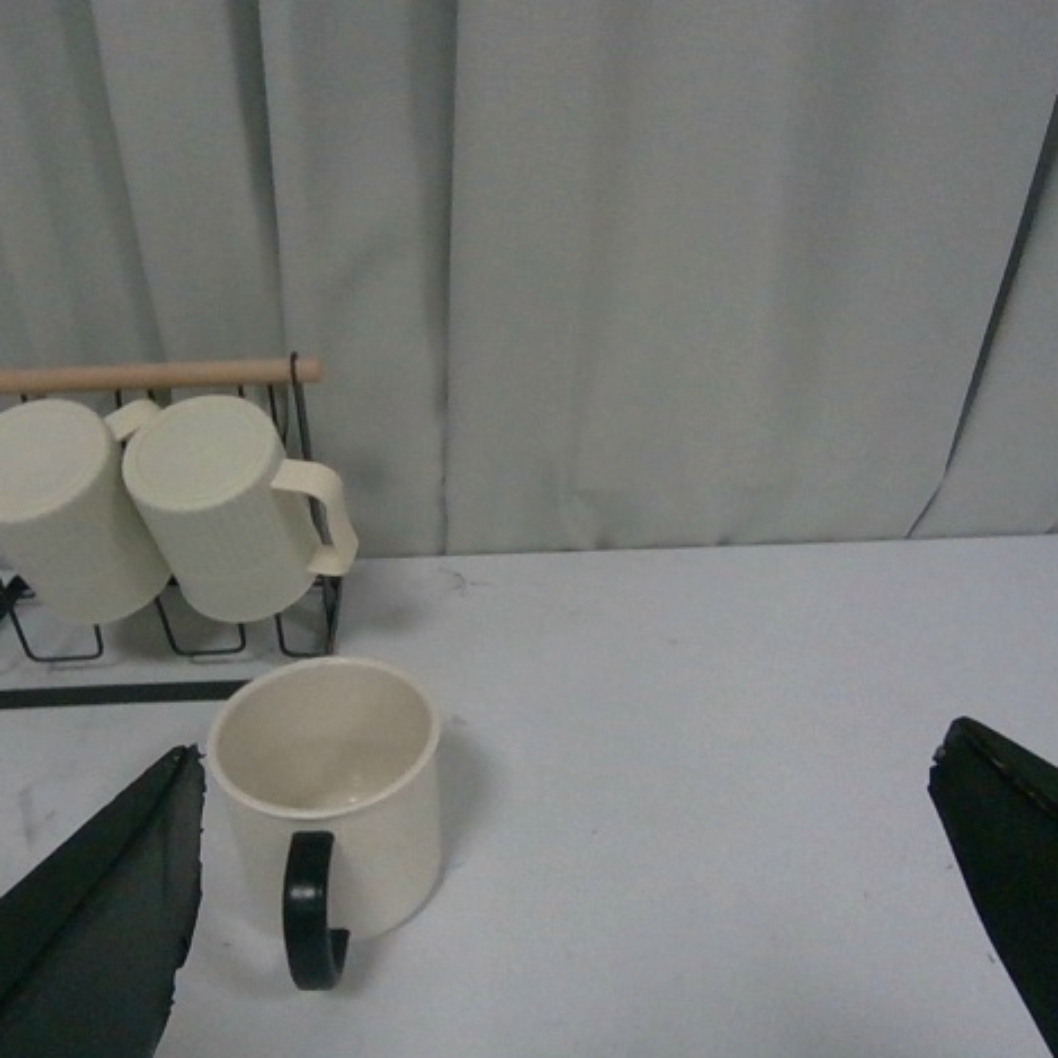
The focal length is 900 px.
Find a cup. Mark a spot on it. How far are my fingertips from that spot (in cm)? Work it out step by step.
Where the fingertips would meet: pixel (530, 752), depth ~ 10.0 cm
Cup: pixel (320, 752), depth ~ 42.9 cm
Ahead = object depth - fingertip depth = 42.9 - 10.0 = 32.9 cm
Right of the fingertips ~ -7.4 cm
Down from the fingertips ~ 7.4 cm
Straight-line distance = sqrt(ahead**2 + right**2 + down**2) = sqrt(32.9**2 + (-7.4)**2 + 7.4**2) = 34.5 cm
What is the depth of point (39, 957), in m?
0.068
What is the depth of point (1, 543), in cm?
42.7
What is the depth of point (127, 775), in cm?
46.1
